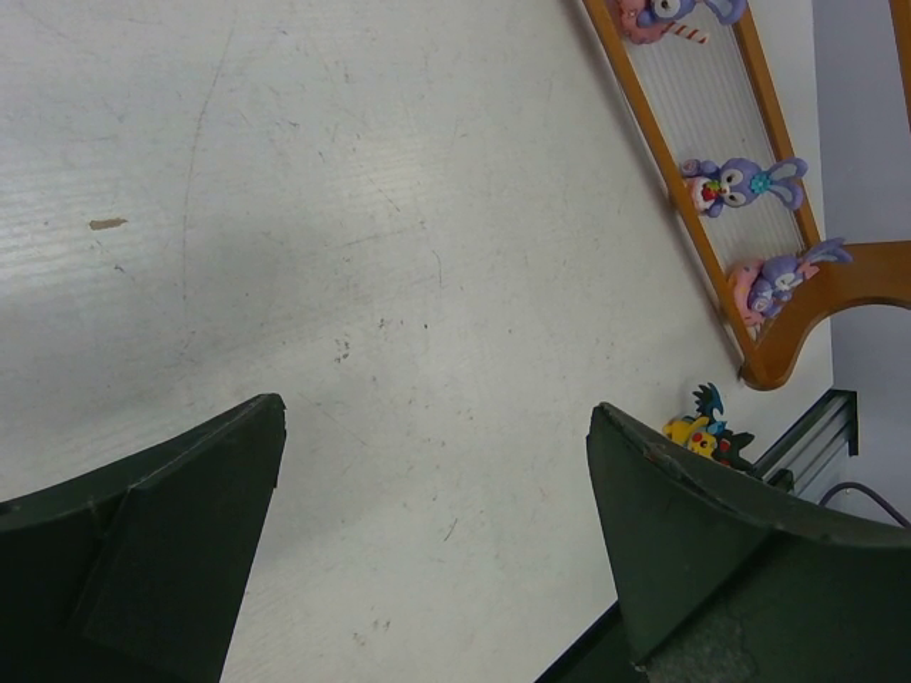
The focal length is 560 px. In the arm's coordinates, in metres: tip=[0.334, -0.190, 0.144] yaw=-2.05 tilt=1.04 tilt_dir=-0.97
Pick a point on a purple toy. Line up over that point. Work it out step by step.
Purple toy: pixel (735, 184)
Spot straight below the gripper: (262, 379)
Error right in the picture ~ 0.335 m
Error up in the picture ~ 0.137 m
Picture right, in the arm's axes = (cos(yaw), sin(yaw)) = (cos(-2.05), sin(-2.05)) = (-0.461, -0.887)
Picture up, in the arm's axes = (-sin(yaw), cos(yaw)) = (0.887, -0.461)
Move = error right * picture right + error up * picture up = 0.335 * (-0.461, -0.887) + 0.137 * (0.887, -0.461) = (-0.033, -0.360) m
Goal = tip + move = (0.334, -0.190) + (-0.033, -0.360) = (0.301, -0.550) m
Length of the move = sqrt((-0.033)**2 + (-0.360)**2) = 0.362 m
Lined up before the move (within 0.02 m)? 0.362 >= 0.02, so no
